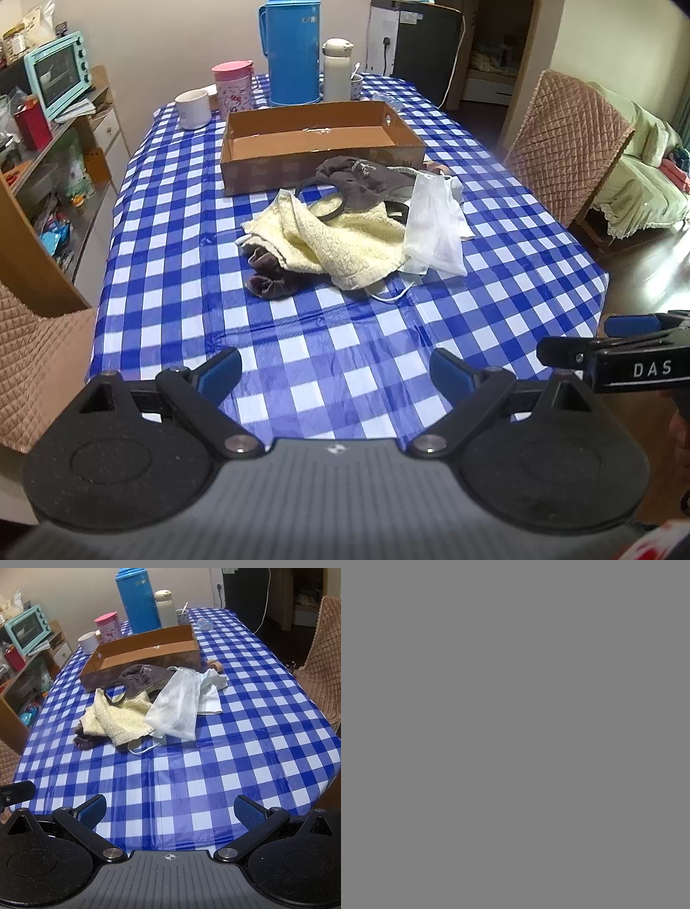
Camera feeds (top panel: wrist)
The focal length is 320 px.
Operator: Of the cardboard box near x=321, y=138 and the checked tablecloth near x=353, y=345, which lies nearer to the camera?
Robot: The checked tablecloth
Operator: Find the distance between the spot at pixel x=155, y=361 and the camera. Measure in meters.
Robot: 0.309 meters
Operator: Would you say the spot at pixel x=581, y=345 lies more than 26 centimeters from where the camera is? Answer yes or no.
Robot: No
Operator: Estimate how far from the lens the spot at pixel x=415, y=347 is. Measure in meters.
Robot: 0.336 meters
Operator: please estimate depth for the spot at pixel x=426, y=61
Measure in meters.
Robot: 1.055 meters
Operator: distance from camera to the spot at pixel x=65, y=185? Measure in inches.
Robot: 35.6 inches
